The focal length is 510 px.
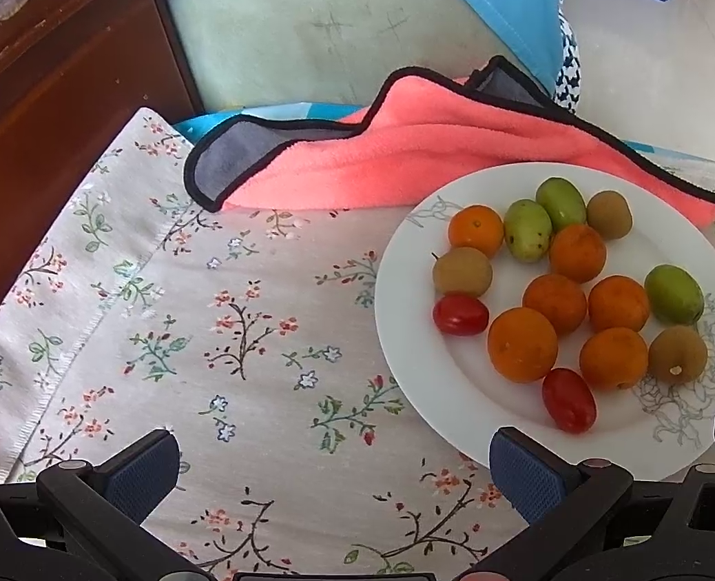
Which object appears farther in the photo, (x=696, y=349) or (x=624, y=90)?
(x=624, y=90)

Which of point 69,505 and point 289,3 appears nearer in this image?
point 69,505

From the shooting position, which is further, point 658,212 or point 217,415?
point 658,212

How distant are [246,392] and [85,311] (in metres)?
0.129

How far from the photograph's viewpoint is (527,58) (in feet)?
1.091

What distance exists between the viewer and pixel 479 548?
0.190m

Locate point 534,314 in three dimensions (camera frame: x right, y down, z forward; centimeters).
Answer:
(7.9, 1.0, 22.0)

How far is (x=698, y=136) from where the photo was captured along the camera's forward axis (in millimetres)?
841

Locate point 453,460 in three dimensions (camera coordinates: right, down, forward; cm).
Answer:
(4.3, 7.4, 21.5)

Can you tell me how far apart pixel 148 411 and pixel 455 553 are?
166mm

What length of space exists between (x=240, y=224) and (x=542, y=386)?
8.32 inches

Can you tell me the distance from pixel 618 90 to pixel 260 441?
107.0 cm

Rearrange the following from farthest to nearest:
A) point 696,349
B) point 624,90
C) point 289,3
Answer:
point 624,90, point 289,3, point 696,349

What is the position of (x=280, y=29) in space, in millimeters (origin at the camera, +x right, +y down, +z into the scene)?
(-60, -211, 374)

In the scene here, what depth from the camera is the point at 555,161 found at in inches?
12.19

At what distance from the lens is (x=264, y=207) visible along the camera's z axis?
33.2cm

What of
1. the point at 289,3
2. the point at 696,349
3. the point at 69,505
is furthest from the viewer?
the point at 289,3

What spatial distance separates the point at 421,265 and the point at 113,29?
284 millimetres

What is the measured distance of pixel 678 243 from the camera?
0.261 m

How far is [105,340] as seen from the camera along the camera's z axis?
11.08 inches

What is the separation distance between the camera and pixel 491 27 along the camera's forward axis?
1.038 ft

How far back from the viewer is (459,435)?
21.0 centimetres

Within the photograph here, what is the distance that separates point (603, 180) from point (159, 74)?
1.148ft
